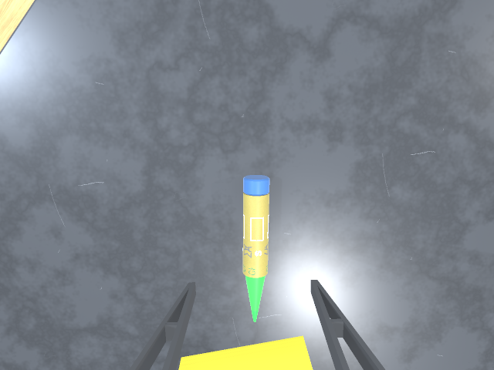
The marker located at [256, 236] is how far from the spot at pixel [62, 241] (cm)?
13.6 centimeters

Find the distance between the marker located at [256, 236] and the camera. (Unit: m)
0.241 meters

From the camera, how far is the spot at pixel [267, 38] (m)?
0.230 meters

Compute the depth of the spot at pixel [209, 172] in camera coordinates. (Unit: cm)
24.8 centimeters

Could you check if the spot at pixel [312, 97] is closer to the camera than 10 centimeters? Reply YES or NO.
NO

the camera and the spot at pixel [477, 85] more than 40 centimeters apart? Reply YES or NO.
NO

